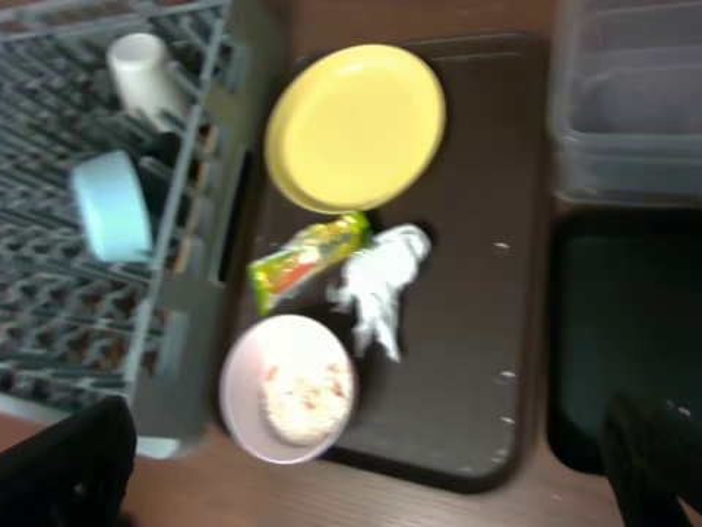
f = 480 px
the spot at pixel (27,239) camera range (cm): 61.4
the spot at pixel (62,157) depth (from camera) (cm): 63.8
the spot at pixel (645,164) depth (cm): 31.7
the spot at pixel (572,98) distance from the spot at pixel (29,72) (cm): 72.3
nearer to lens (the spot at pixel (41,413) / the spot at pixel (572,98)): spot at pixel (572,98)
d(the spot at pixel (41,413), the spot at pixel (27,239)) (cm): 23.4
depth reading for the spot at pixel (29,72) (cm): 67.6
the spot at pixel (405,271) distance from viewpoint (cm): 40.6
